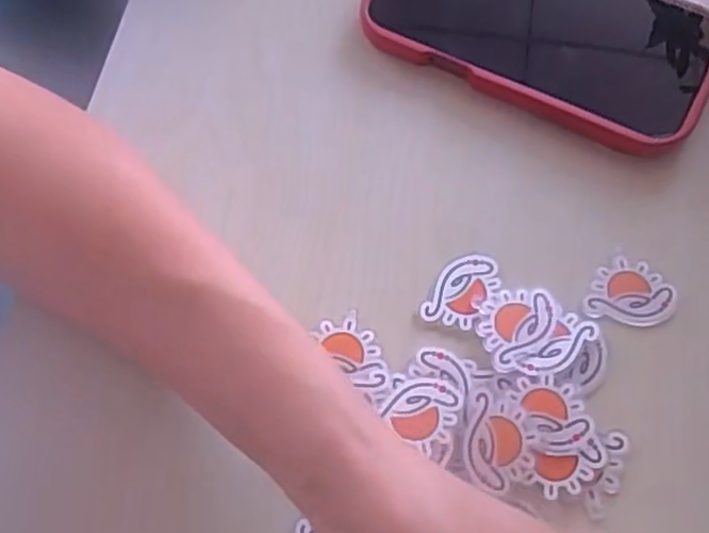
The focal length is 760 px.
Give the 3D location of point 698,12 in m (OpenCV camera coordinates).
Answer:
(0.168, -0.124, 0.370)

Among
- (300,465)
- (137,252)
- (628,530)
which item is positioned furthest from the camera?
(628,530)

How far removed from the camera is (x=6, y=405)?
30.2 cm

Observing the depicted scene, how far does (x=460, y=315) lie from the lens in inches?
12.62

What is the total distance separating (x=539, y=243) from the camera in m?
0.333

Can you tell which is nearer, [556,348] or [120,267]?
[120,267]

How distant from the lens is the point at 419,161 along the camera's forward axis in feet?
1.150

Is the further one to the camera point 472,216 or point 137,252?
point 472,216

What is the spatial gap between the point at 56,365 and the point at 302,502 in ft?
0.413

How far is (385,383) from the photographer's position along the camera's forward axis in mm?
306

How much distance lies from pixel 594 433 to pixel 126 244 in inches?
7.56

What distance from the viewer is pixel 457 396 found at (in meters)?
0.301

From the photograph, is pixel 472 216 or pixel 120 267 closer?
pixel 120 267

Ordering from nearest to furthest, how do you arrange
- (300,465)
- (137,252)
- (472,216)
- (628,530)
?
(300,465) → (137,252) → (628,530) → (472,216)

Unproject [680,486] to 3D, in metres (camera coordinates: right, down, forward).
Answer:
(0.128, 0.086, 0.299)

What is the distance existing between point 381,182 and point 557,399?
123 millimetres

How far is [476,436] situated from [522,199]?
0.110m

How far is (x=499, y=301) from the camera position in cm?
32.2

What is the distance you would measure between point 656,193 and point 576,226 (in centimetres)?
4.1

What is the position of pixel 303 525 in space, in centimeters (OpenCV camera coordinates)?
(-1.9, 9.8, 28.8)

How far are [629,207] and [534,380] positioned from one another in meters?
0.094

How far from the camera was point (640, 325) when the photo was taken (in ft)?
1.056

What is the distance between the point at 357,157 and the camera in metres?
0.357
